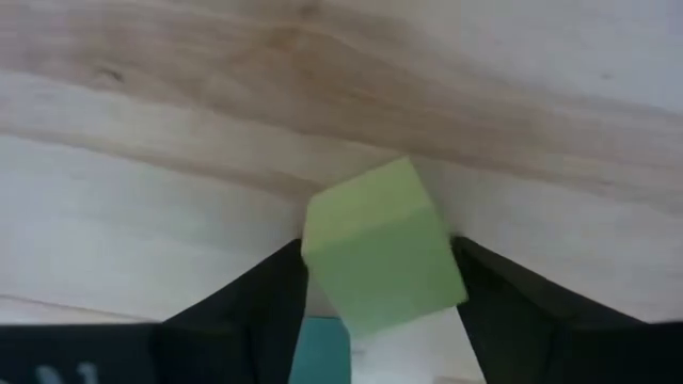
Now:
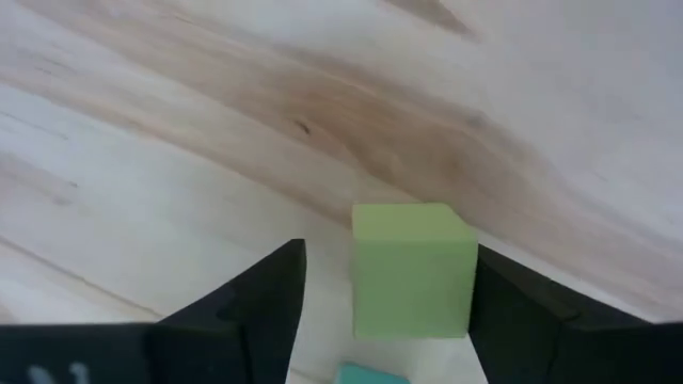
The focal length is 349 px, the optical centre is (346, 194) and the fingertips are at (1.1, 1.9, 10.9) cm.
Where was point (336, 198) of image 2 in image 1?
[184, 148]
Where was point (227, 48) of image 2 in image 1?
out of view
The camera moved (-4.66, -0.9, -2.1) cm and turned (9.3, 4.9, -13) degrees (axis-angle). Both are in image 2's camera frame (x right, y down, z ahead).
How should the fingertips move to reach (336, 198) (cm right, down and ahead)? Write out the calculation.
In image 1: (184, 148)
Lens distortion: small
Without the rotation = (184, 148) rotated by (-9.3, -4.9, 13) degrees = (158, 164)
Disparity in x = 158 - 336 = -178 px
Pixels from centre = 158 - 346 = -188 px
Depth = (focal length * move right - pixels from centre * move ahead) / disparity = (349 * (-4.66) - (-188) * (-2.1)) / (-178) = (-1626.34 - 394.8) / (-178) = -2021.14 / (-178) = 11.4 cm
Right of the camera = (x - centre x) * depth / focal length = (336 - 346) * 11.4 / 349 = -0.3 cm
Down from the camera = (y - centre y) * depth / focal length = (198 - 194) * 11.4 / 349 = 0.1 cm
Offset = (right, down, depth) - fingertips = (-0.3, 0.1, 11.4) - (1.1, 1.9, 10.9) = (-1.4, -1.8, 0.5) cm
Would closing now pinch that exact spot? maybe
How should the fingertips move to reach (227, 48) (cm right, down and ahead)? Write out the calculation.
In image 1: out of view, so can't triangulate
Depth ~ 10.1 cm
Right of the camera = (x - centre x) * depth / focal length = (227 - 346) * 10.1 / 349 = -3.4 cm
Down from the camera = (y - centre y) * depth / focal length = (48 - 194) * 10.1 / 349 = -4.2 cm
Offset = (right, down, depth) - fingertips = (-3.4, -4.2, 10.1) - (1.1, 1.9, 10.9) = (-4.5, -6.1, -0.8) cm
Would closing now pinch that exact spot? no
